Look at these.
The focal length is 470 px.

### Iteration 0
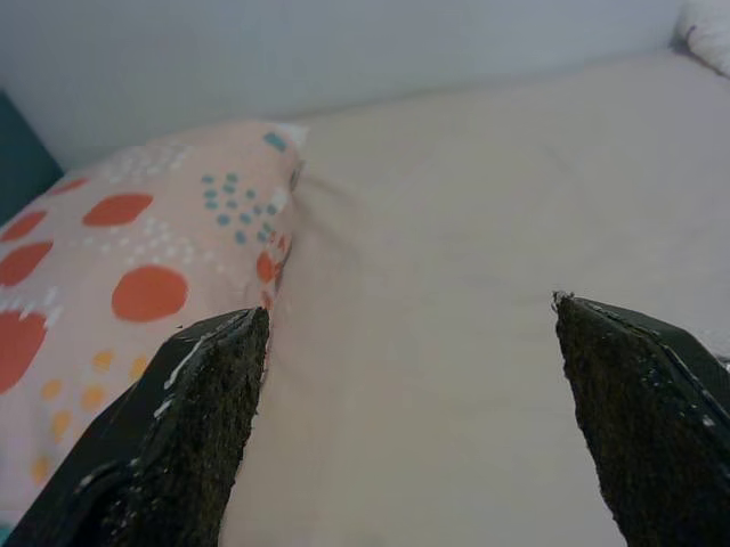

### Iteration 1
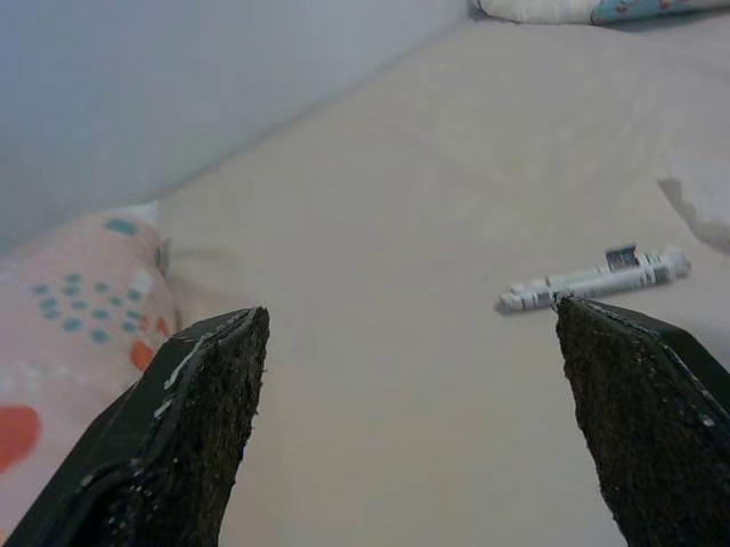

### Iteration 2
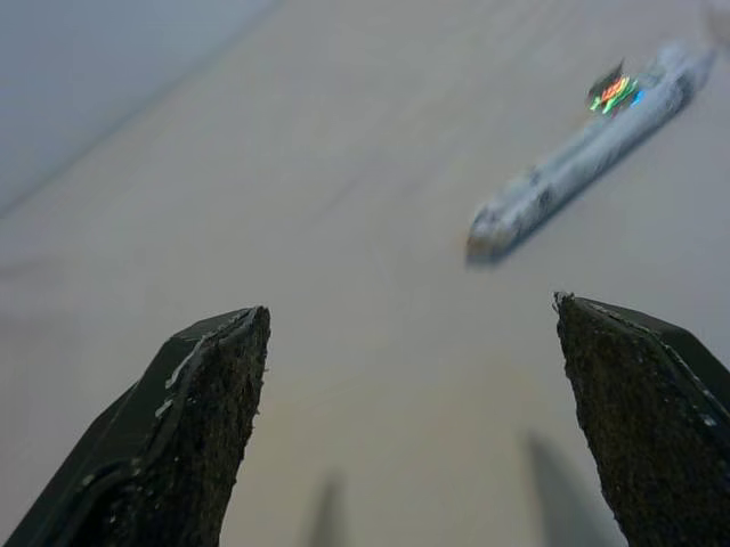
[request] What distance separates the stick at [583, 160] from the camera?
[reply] approx. 21.2 centimetres
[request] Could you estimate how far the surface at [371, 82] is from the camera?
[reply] approx. 40.1 centimetres
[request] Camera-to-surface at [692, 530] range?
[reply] approx. 6.2 centimetres
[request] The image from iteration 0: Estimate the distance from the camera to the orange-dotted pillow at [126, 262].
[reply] approx. 40.9 centimetres
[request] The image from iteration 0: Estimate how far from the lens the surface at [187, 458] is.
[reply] approx. 6.7 centimetres
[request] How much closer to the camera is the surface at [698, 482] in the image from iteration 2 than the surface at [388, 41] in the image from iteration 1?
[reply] 88.7 centimetres
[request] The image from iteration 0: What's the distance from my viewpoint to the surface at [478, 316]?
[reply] approx. 50.3 centimetres
